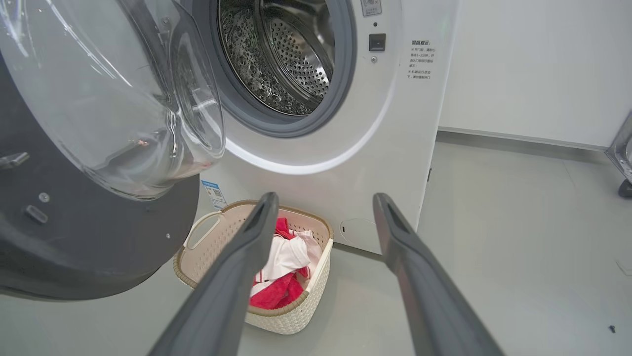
- Say the depth of the spot at (585,172). I need it in mm. Reply in plain English.
- About 795 mm from the camera.
- Say the depth of the spot at (352,302). I need it in mm. Reply in plain English.
- About 535 mm from the camera.
- Say the depth of the spot at (255,46). I need it in mm. Reply in plain English.
- About 776 mm from the camera.
- Say the depth of the spot at (272,144). I need it in mm. Reply in plain English.
- About 530 mm from the camera.
- Say the depth of the spot at (482,140). I need it in mm. Reply in plain English.
- About 1017 mm from the camera.
- Say the depth of the spot at (285,52). I need it in mm. Reply in plain English.
- About 808 mm from the camera.
- How far does the spot at (251,91) lie from the point of view of this shot in mm? Reply in plain English.
- 556 mm from the camera.
- Please compute the straight-line distance between the spot at (352,302) and the spot at (285,52). I need it in mm. Reply in plain English.
- 779 mm or so.
